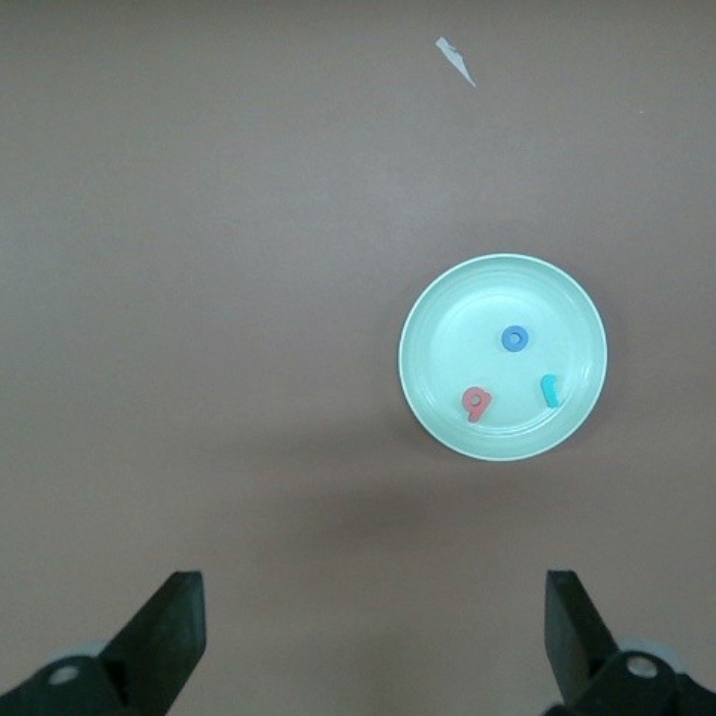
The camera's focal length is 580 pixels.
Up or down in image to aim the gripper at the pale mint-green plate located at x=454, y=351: up
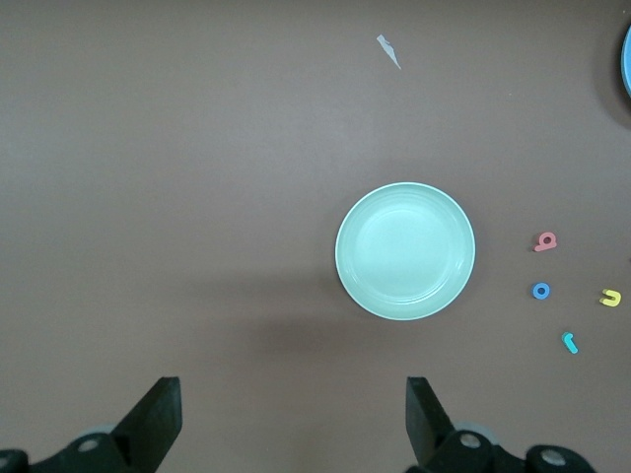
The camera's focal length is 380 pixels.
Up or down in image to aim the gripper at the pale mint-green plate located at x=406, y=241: up
